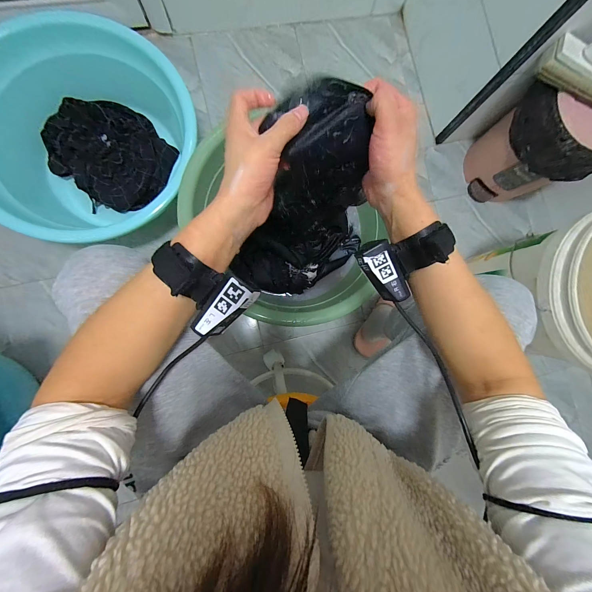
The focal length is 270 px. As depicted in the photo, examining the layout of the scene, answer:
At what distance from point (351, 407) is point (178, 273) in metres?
0.334

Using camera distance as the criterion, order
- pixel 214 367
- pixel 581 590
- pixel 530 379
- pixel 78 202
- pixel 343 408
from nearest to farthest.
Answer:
pixel 581 590 < pixel 530 379 < pixel 214 367 < pixel 343 408 < pixel 78 202

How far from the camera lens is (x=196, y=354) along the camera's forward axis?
0.337 metres

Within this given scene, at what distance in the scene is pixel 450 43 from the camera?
0.703 meters

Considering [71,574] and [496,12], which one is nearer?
[71,574]

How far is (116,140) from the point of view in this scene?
2.254 ft

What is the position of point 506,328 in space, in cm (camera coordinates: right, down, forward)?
(21.1, 3.3, 26.2)

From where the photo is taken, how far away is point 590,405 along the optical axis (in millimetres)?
848

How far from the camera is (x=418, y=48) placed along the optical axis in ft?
2.628

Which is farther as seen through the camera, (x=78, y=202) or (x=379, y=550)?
(x=78, y=202)

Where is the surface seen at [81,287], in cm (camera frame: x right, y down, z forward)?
(-20.7, -0.8, 26.0)

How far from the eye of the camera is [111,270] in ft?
0.894

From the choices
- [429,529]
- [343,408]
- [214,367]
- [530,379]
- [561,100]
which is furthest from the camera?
[561,100]

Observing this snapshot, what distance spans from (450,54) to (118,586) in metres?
1.110

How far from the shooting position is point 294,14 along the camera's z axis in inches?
31.46

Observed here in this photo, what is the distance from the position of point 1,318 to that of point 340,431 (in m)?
0.909

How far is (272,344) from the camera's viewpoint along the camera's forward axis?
2.487 ft

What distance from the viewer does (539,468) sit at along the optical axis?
19.2 centimetres

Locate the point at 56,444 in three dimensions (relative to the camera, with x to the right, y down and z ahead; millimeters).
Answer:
(-167, 104, 188)

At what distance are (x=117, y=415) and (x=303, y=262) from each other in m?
0.531

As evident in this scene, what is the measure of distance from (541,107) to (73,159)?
1.094m

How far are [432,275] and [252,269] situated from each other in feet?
1.569

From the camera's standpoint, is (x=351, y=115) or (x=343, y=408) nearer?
(x=351, y=115)
